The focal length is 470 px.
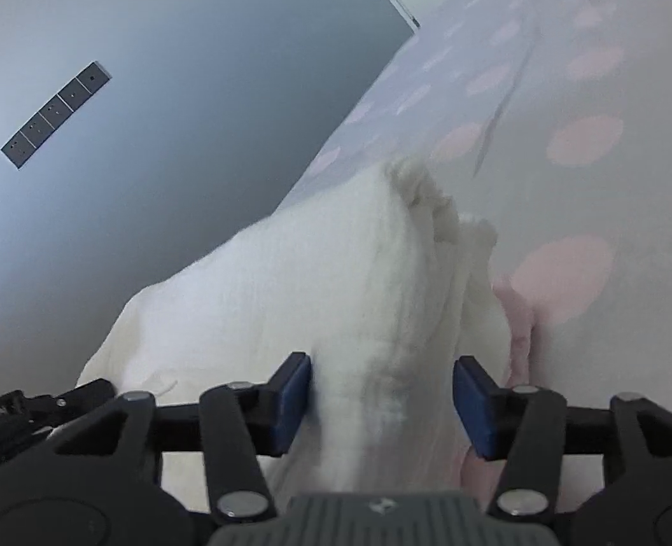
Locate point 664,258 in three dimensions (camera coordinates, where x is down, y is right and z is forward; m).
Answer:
(-0.006, 0.180, 0.216)

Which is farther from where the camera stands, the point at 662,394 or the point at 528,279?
the point at 528,279

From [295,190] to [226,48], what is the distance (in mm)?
1161

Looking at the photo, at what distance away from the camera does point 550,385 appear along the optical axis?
0.731 feet

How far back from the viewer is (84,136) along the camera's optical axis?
130.7 cm

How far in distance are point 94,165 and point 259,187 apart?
609 millimetres

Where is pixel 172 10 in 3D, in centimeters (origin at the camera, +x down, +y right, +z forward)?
(-94.8, -62.8, 148.4)

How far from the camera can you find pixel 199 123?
5.104 ft

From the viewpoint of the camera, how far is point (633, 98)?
0.321 meters

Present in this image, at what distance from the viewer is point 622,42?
1.267 ft

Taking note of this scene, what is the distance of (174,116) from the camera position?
4.914 ft

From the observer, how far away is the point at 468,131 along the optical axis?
48.6 centimetres

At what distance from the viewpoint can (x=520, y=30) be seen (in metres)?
0.597

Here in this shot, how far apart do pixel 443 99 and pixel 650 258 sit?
1.456ft

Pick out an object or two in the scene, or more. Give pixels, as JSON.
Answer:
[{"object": "pink garment", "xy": [517, 328]}]

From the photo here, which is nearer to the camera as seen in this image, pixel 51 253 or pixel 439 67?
pixel 439 67

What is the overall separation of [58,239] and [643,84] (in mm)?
1450

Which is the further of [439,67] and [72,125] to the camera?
[72,125]
